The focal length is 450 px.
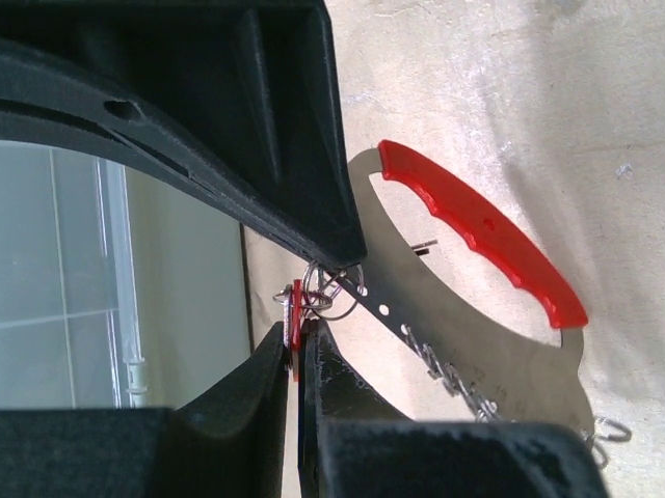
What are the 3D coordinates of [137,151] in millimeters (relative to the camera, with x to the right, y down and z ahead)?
(-55, -27, 125)

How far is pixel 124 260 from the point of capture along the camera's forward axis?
29.3cm

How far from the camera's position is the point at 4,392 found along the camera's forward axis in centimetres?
26.3

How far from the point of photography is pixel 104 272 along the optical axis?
0.965 ft

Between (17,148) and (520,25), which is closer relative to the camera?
(520,25)

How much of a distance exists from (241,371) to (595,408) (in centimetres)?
17.4

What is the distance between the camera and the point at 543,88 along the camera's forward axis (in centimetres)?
20.3

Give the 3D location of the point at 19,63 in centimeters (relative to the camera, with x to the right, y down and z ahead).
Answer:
(-6.4, -3.8, 9.0)

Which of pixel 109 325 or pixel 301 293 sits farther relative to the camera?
pixel 109 325

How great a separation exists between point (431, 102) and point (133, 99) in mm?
181

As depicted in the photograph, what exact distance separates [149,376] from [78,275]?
81 millimetres

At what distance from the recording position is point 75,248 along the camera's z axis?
28.7 cm

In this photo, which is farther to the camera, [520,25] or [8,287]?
[8,287]

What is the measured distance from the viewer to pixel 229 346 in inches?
14.39

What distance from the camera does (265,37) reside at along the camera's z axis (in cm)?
12.7

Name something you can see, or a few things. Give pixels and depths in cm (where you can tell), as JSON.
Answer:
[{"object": "red-headed key", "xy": [295, 311], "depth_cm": 12.9}, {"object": "short chain", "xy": [446, 374]}]

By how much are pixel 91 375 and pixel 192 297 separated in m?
0.09

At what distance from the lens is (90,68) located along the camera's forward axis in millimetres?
99
